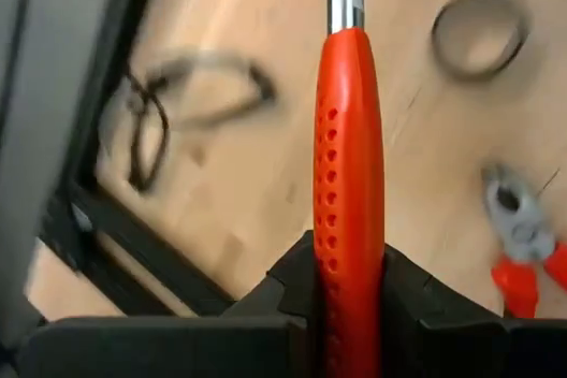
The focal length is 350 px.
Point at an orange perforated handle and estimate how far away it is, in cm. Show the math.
Position in the image: (349, 154)
Endpoints: (314, 202), (382, 202)
Apparent size = 382 - 314 = 68 px
Physical size: about 1.6 cm
Depth = focal length * physical size / apparent size = 350 * 1.6 / 68 = 8.2 cm
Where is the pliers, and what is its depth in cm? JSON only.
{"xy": [533, 247], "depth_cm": 17.8}
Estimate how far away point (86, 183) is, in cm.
31.0
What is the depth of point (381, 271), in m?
0.079
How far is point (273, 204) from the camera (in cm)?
25.0
